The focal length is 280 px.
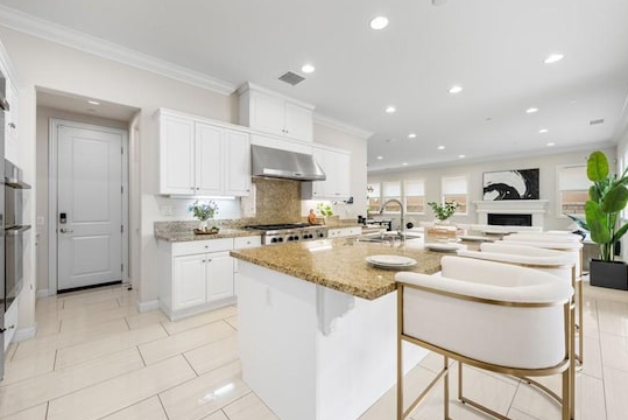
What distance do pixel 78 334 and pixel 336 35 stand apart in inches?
150

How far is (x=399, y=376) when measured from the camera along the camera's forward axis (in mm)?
1199

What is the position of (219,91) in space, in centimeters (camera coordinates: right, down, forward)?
(-134, -166, 383)

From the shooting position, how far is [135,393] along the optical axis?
1.79 metres

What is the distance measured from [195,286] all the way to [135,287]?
1.50m

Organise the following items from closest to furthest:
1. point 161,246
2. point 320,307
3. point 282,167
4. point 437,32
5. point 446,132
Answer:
point 320,307 → point 437,32 → point 161,246 → point 282,167 → point 446,132

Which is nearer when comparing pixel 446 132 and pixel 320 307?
pixel 320 307

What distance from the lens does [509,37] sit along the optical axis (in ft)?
9.20

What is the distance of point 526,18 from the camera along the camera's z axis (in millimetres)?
2504

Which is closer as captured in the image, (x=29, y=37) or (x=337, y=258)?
(x=337, y=258)

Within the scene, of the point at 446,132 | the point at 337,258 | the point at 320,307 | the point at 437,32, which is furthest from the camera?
the point at 446,132

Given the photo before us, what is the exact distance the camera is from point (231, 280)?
11.0ft

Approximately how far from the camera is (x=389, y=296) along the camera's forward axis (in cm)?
186

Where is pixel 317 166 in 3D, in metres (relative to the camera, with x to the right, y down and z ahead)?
(0.04, -0.73, 4.59)

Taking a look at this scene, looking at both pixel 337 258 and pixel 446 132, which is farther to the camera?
pixel 446 132

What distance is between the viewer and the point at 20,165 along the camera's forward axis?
247 cm

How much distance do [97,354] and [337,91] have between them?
4095mm

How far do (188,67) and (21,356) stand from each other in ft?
10.6

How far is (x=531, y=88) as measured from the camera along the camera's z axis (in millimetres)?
4000

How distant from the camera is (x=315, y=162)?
15.1 feet

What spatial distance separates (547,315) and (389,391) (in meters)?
1.23

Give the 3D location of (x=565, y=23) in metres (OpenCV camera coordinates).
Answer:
(2.30, -1.71, 2.60)

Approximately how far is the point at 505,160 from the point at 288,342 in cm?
1004
